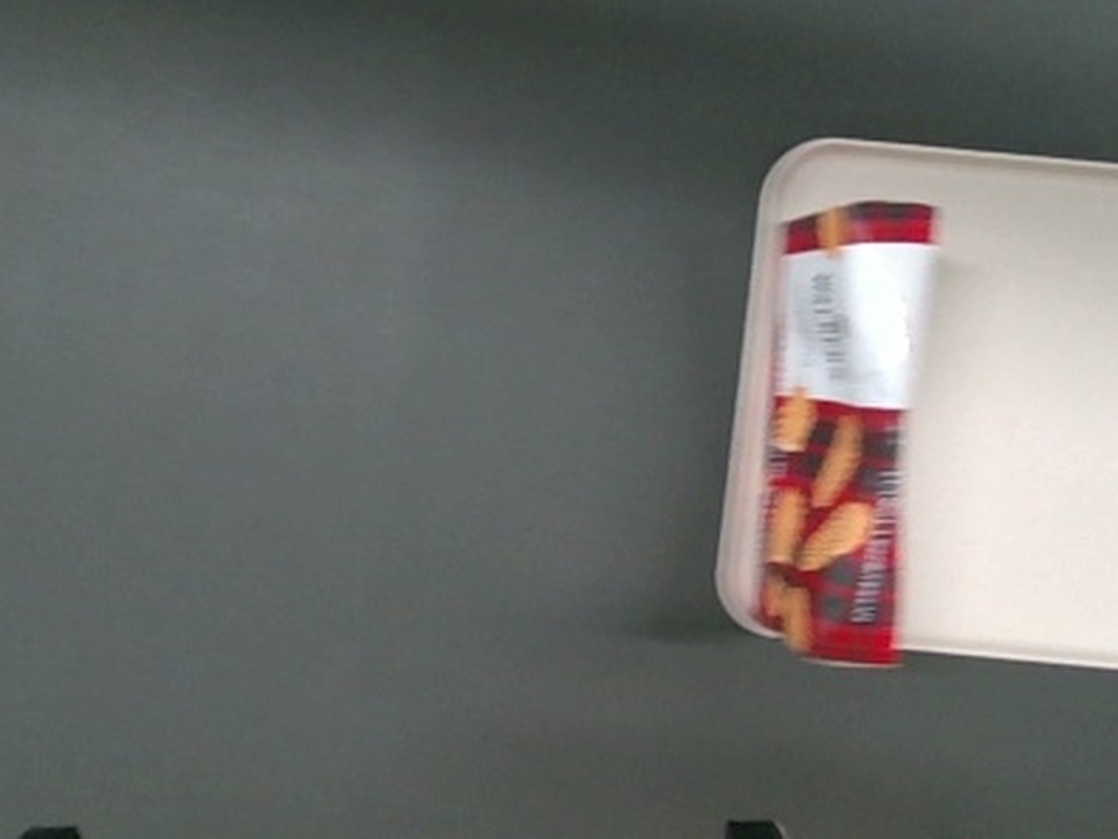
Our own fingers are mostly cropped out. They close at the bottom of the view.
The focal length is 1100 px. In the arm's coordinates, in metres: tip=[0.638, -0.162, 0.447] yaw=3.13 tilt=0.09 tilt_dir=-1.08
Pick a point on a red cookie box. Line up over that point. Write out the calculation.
Red cookie box: at (848, 425)
Spot straight below the gripper: (483, 505)
Error right in the image: about 0.172 m
Error up in the image: about 0.046 m
Image right, in the arm's axes = (cos(yaw), sin(yaw)) = (cos(3.13), sin(3.13)) = (-1.000, 0.012)
Image up, in the arm's axes = (-sin(yaw), cos(yaw)) = (-0.012, -1.000)
Move = error right * image right + error up * image up = 0.172 * (-1.000, 0.012) + 0.046 * (-0.012, -1.000) = (-0.173, -0.044) m
New position = tip + move = (0.638, -0.162) + (-0.173, -0.044) = (0.465, -0.206) m
Length of the move = sqrt((-0.173)^2 + (-0.044)^2) = 0.179 m
Lined up to begin with (within 0.02 m)? 0.179 >= 0.02, so no
